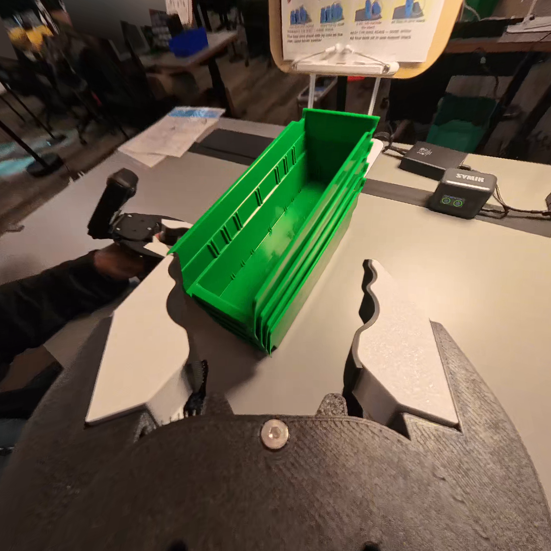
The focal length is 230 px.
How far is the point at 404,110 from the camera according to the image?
1.742 meters

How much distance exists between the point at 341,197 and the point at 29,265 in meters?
0.700

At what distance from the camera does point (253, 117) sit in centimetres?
265.4

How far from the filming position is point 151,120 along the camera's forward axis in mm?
2019

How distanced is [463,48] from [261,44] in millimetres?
3453

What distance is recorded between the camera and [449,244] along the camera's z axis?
1.277ft

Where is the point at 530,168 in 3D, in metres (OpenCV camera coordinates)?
(0.491, -0.207, 0.445)

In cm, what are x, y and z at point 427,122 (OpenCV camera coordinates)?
(114.8, -115.7, 174.3)

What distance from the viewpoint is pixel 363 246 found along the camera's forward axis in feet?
1.362

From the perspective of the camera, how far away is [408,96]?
5.399ft

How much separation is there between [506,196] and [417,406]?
1.816ft

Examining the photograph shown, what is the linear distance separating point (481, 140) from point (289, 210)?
1.928m

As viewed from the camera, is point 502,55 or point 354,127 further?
point 502,55

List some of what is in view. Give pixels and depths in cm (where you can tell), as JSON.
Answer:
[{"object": "white wire stand", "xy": [343, 67]}, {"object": "flat black box", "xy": [429, 156], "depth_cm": 46.9}, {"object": "grey table", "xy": [447, 268], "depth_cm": 36.8}, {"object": "instruction sheet", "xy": [360, 27], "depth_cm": 40.4}, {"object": "blue bin", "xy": [188, 41], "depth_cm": 198.0}, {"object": "black mat", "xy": [235, 146], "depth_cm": 66.1}]

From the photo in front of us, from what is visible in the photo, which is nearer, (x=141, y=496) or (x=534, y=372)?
(x=141, y=496)

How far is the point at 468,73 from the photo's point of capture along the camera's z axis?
3.799 feet

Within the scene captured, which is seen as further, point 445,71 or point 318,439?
point 445,71

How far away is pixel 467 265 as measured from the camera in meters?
0.365
